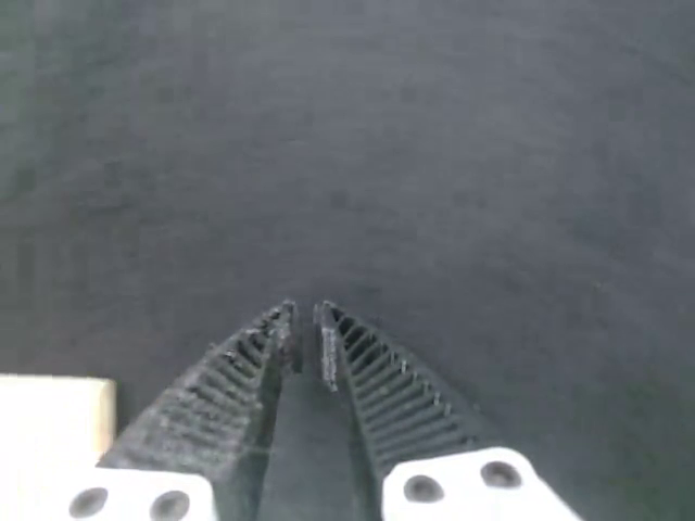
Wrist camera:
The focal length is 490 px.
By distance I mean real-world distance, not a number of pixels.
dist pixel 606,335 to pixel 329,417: 7.7 cm
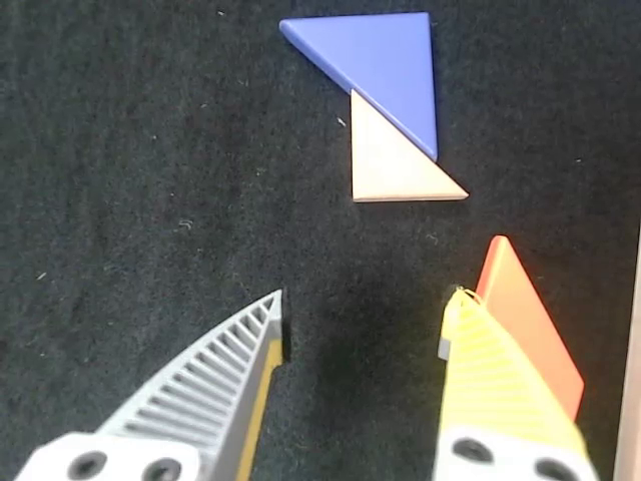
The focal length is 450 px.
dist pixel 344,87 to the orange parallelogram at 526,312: 8.8 cm
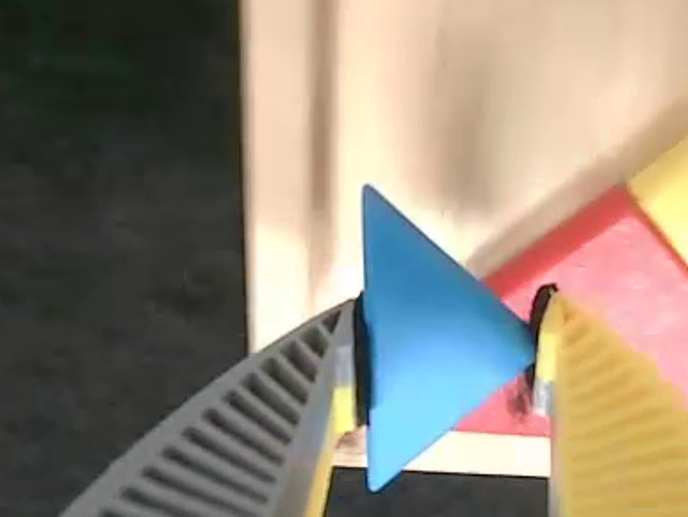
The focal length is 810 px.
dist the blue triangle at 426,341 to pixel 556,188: 3.8 cm
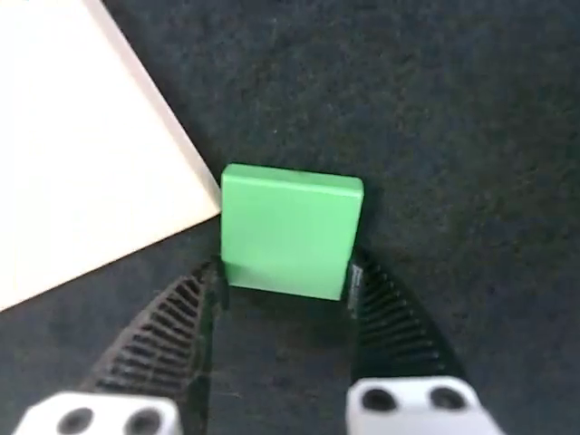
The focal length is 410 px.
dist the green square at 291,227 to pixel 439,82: 5.1 cm
